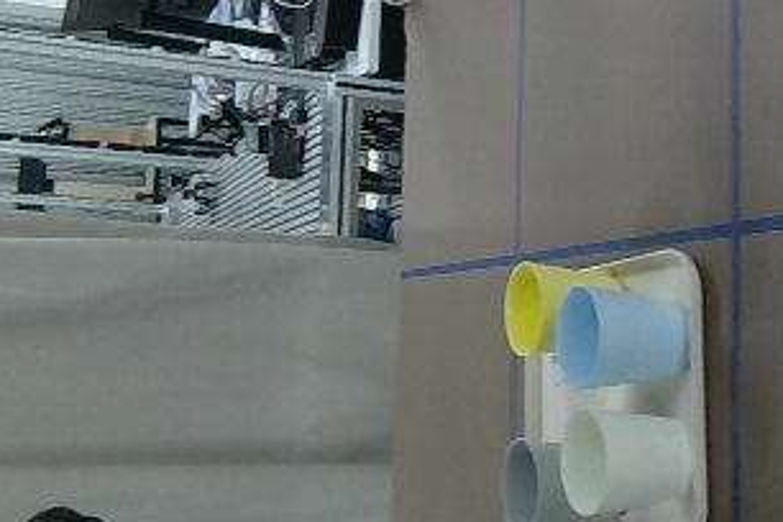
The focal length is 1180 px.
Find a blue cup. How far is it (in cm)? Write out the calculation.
Pixel: (615, 336)
Edge pixels: (559, 337), (687, 337)
Span in pixels = 687 - 559 = 128 px
Actual span ~ 9.6 cm
Depth = focal length * actual span / span in pixels = 1180 * 9.6 / 128 = 88.5 cm
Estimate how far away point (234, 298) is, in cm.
198.1
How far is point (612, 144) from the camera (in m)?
1.019
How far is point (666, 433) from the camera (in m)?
0.849
